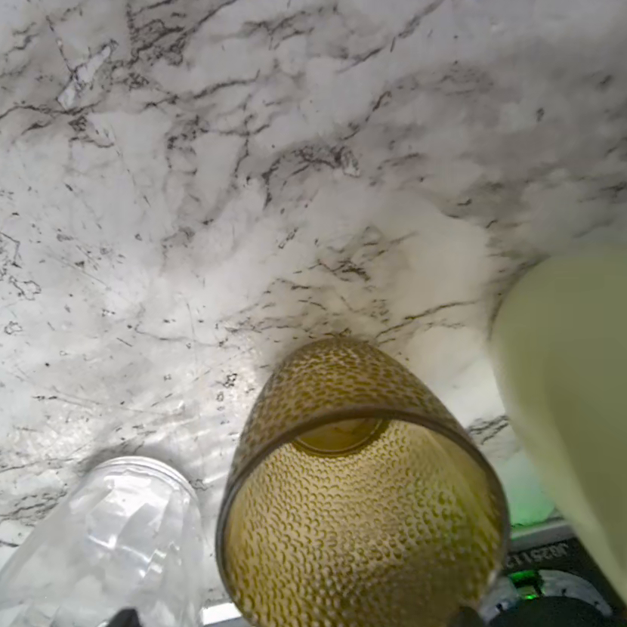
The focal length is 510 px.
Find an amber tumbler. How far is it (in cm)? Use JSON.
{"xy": [361, 529], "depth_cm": 16.6}
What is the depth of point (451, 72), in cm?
16.1
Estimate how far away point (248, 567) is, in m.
0.137
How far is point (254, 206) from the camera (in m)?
0.174
